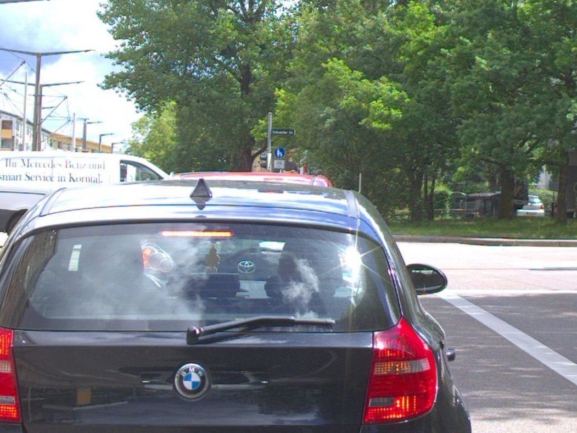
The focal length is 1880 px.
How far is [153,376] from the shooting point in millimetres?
5298

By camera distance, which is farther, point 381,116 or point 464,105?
point 381,116

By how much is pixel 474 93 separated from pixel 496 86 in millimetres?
3297

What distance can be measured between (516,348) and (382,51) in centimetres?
5584

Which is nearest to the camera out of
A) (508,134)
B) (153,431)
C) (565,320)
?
(153,431)

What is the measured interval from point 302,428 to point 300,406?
62 millimetres

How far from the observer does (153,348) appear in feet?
17.4

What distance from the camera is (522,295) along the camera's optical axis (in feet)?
74.6

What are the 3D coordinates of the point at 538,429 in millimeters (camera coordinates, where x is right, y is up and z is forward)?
(1433, -1212, 10813)

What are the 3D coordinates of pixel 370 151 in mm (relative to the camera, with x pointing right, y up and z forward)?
(3120, 2424, 71085)

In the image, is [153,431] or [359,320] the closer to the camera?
[153,431]

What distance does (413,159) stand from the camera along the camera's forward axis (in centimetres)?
6854

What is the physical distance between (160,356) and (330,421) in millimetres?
518

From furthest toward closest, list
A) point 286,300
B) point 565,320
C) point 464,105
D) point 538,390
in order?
1. point 464,105
2. point 565,320
3. point 538,390
4. point 286,300

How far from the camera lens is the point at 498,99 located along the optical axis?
202 ft

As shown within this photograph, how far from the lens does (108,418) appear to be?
535 centimetres

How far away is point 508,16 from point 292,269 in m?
52.5

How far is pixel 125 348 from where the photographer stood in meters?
5.36

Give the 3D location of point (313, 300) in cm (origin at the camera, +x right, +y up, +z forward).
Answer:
(8, -26, 590)

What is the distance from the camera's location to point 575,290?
23.5m

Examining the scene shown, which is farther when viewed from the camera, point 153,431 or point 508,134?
point 508,134

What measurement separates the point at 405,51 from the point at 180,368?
6234 centimetres

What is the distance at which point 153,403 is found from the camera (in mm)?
5386
